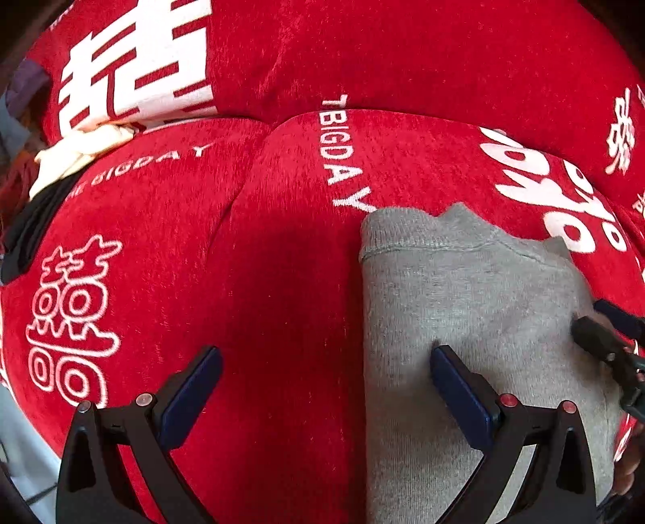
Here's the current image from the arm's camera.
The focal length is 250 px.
**Question:** Point to the small grey knit garment, then give the depth in centimeters.
**Answer:** column 476, row 306, 10 cm

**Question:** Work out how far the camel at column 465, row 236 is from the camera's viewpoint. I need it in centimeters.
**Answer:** no camel visible

